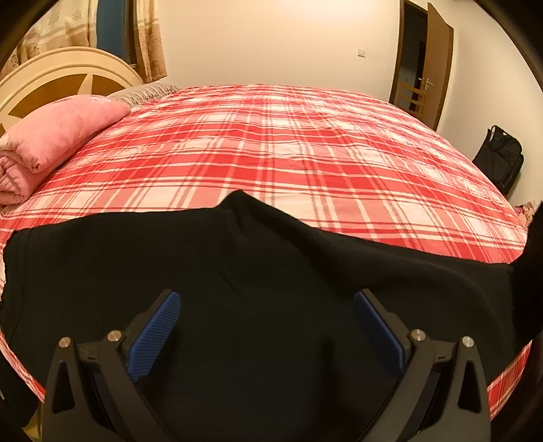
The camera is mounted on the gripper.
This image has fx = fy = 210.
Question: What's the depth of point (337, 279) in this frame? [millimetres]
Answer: ~149 millimetres.

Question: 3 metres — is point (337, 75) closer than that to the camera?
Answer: Yes.

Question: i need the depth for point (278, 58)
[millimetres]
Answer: ~1443 millimetres.

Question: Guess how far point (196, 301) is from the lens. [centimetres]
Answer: ~14 centimetres.

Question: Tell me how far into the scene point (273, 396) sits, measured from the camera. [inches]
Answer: ~4 inches.

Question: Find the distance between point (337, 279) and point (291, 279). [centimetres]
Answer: ~4 centimetres.

